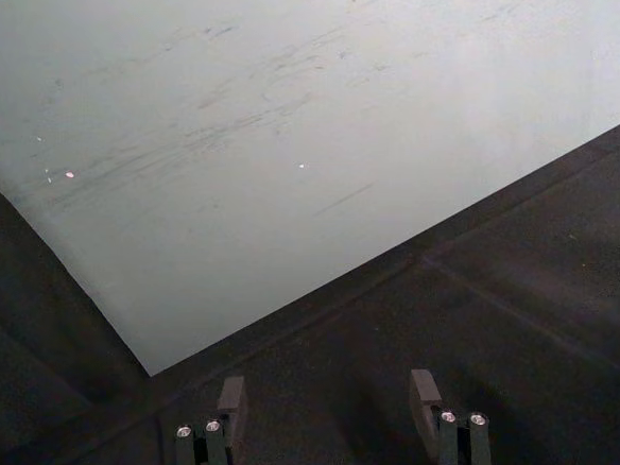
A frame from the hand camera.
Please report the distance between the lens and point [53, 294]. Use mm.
594mm
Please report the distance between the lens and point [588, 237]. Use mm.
369mm
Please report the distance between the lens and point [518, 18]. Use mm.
764mm
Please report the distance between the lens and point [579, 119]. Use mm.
895mm
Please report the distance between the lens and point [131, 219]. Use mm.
655mm
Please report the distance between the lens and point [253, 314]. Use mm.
777mm
